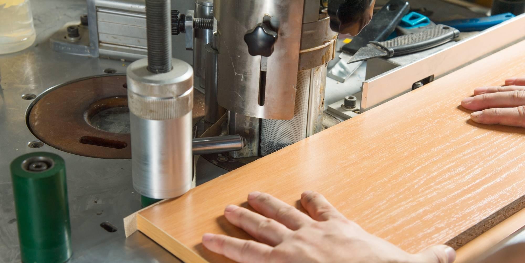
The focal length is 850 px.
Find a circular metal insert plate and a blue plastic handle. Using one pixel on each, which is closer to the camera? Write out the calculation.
Circular metal insert plate: at (76, 114), depth ≈ 105.2 cm
Blue plastic handle: at (478, 22), depth ≈ 128.3 cm
Comparison: 105.2 < 128.3
Answer: circular metal insert plate
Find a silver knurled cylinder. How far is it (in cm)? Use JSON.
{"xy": [161, 129], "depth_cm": 81.4}
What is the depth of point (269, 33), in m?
0.871
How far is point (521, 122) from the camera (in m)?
1.012
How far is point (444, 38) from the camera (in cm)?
121.8
